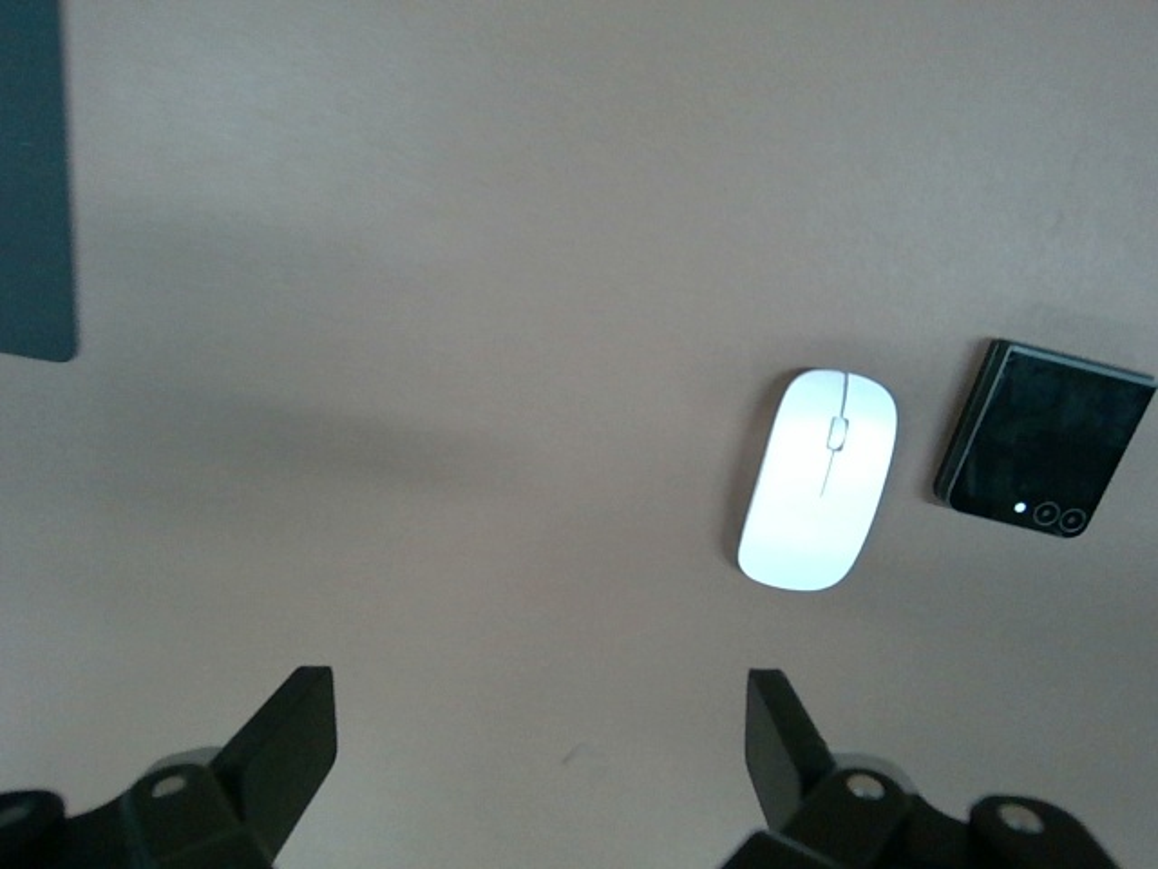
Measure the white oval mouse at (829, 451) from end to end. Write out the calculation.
Real span: about 11.0 cm
Opposite edges: (789, 590), (851, 375)
Span in the image = sqrt((851 - 789)^2 + (590 - 375)^2) = 224 px
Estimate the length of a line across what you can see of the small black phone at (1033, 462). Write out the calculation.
Real span: about 8.3 cm
Opposite edges: (1009, 524), (1075, 357)
Span in the image = sqrt((1075 - 1009)^2 + (524 - 357)^2) = 180 px
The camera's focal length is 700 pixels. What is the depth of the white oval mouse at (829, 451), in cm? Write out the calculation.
Depth = focal length * real span / span in the image = 700 * 11.0 / 224 = 34.4 cm
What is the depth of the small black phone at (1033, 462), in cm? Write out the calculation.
Depth = focal length * real span / span in the image = 700 * 8.3 / 180 = 32.3 cm
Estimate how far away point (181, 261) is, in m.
0.336
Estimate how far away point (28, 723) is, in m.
0.414
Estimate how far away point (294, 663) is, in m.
0.394
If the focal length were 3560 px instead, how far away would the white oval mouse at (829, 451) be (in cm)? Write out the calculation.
Depth = focal length * real span / span in the image = 3560 * 11.0 / 224 = 174.8 cm
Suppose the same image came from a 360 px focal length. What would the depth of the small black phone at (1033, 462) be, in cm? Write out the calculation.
Depth = focal length * real span / span in the image = 360 * 8.3 / 180 = 16.6 cm
